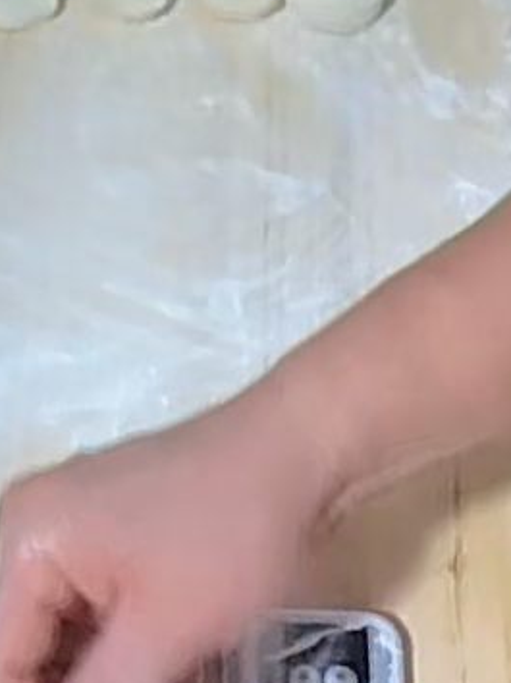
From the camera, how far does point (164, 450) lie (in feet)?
1.011

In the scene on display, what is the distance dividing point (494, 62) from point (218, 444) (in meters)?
0.376

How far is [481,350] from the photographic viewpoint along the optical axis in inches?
12.26

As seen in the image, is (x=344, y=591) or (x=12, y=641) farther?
(x=344, y=591)

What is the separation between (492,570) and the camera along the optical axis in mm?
486

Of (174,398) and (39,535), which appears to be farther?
(174,398)

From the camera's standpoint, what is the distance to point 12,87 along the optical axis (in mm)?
612

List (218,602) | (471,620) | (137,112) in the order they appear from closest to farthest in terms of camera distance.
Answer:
(218,602)
(471,620)
(137,112)

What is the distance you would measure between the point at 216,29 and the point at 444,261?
0.335 meters

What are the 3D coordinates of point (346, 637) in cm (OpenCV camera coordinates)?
(3.5, 11.6, 44.8)

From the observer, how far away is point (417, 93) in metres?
0.605

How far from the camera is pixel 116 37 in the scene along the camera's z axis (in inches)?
24.73

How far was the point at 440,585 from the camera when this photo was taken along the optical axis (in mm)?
485

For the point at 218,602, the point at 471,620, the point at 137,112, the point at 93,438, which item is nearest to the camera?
the point at 218,602

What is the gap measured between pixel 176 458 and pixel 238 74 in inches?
13.81

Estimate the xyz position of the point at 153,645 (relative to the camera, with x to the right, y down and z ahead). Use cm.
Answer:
(-2.6, 7.8, 29.4)

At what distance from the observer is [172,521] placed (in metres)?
0.292

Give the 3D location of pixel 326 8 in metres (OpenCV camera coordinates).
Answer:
(0.037, -0.171, 0.614)

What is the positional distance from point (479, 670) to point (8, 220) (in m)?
0.310

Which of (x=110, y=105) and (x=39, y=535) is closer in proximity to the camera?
(x=39, y=535)

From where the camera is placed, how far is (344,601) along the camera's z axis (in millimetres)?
483

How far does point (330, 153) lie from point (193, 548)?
0.336 m

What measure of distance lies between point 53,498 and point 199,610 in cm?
4.8
